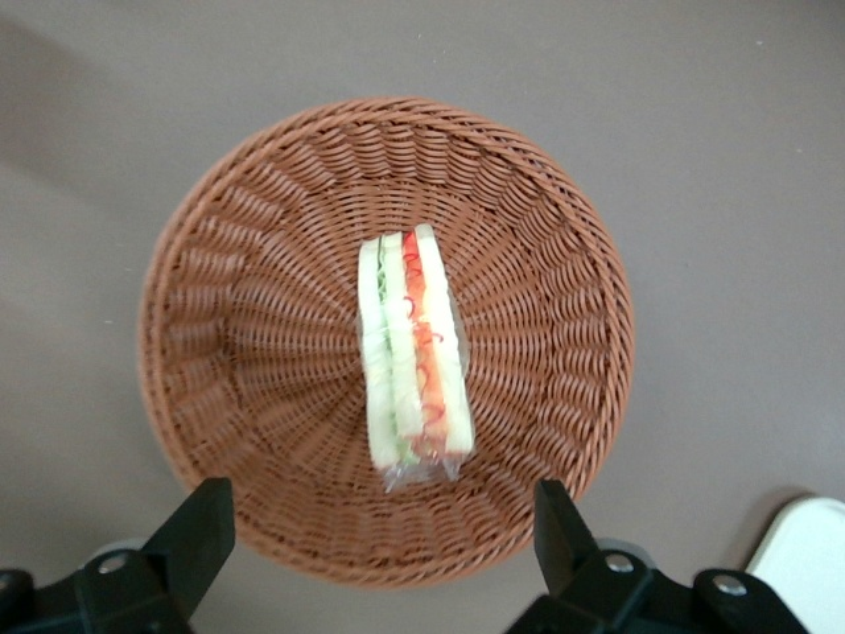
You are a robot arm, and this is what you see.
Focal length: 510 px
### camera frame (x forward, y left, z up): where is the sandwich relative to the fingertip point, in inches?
3.4, -0.2, 1.5

